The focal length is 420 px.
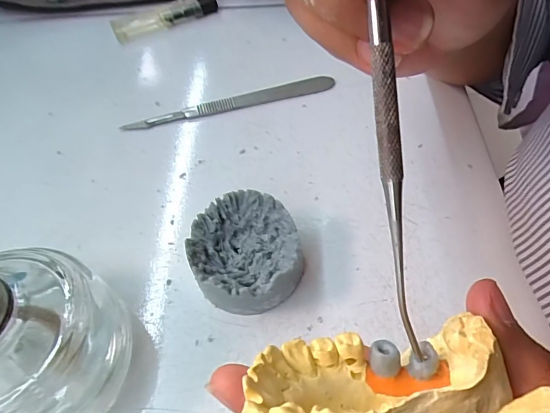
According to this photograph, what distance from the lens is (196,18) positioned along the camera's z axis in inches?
13.10

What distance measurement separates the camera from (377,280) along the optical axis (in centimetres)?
20.3

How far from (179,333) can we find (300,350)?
0.108m

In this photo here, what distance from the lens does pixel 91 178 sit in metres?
0.247

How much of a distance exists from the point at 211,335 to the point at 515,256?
0.154 m

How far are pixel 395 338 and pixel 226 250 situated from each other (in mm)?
87

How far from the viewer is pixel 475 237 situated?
0.712ft

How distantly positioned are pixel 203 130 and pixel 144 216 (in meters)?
0.069

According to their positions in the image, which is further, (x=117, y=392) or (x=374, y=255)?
(x=374, y=255)

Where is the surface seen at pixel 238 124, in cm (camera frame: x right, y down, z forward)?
(-2.3, -5.2, 26.5)

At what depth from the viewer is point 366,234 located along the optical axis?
0.712 ft

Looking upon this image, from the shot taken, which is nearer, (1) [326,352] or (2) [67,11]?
(1) [326,352]

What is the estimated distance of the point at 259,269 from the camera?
7.87 inches

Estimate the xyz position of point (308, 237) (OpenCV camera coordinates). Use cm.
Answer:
(1.7, 1.6, 21.7)

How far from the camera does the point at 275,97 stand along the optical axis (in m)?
0.277

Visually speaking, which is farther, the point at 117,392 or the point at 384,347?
the point at 117,392

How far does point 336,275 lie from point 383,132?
4.83 inches

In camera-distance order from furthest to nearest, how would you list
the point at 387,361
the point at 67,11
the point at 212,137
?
the point at 67,11 → the point at 212,137 → the point at 387,361

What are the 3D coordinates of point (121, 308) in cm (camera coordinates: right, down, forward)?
(-7.2, 4.8, 19.8)

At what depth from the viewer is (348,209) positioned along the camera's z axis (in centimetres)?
22.6

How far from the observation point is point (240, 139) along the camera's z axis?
25.8cm

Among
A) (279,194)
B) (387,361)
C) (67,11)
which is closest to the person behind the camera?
(387,361)

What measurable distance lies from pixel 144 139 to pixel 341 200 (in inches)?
5.08
